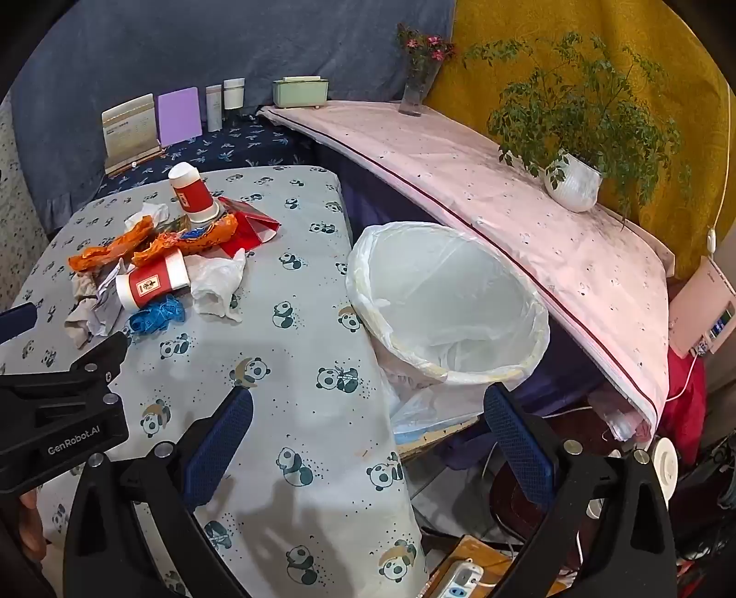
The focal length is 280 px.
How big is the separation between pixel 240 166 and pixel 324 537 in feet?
2.893

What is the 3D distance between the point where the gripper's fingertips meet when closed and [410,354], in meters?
0.128

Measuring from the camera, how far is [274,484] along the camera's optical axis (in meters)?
0.176

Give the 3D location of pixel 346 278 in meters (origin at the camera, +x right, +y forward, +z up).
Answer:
(-0.027, 0.318, 0.034)

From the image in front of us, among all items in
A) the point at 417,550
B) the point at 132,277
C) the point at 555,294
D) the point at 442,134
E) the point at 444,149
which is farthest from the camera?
the point at 442,134

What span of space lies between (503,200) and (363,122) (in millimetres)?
526

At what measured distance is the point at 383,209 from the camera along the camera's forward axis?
772 mm

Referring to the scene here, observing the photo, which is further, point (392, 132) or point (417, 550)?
point (392, 132)

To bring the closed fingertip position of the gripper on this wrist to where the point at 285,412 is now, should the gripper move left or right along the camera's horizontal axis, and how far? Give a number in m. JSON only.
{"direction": "left", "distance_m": 0.070}

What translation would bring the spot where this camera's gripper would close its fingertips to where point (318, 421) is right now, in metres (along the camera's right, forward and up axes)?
(-0.043, 0.086, -0.054)

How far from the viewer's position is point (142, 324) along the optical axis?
0.226 meters

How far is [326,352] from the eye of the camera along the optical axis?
0.258 metres

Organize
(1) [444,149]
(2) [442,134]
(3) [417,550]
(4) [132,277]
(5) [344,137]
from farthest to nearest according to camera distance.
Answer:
(2) [442,134] > (1) [444,149] > (5) [344,137] > (4) [132,277] > (3) [417,550]

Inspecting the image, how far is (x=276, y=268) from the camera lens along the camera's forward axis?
1.051ft

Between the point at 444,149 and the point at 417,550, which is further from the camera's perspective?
the point at 444,149

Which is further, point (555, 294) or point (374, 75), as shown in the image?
point (374, 75)

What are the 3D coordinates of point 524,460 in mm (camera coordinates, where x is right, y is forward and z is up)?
(48, 71, -47)

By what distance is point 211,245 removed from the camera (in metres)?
0.313

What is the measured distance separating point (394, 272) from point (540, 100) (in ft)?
1.793

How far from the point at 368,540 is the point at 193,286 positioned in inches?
10.87

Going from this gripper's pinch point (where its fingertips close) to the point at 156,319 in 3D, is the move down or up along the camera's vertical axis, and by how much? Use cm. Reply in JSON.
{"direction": "up", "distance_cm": 2.6}

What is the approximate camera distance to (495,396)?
9.7 centimetres

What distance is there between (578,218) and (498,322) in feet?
1.469

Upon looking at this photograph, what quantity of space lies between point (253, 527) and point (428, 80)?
1395mm

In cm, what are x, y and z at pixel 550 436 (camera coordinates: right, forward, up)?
(5.6, 6.9, -3.9)

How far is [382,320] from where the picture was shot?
0.897 ft

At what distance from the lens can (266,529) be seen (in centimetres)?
15.2
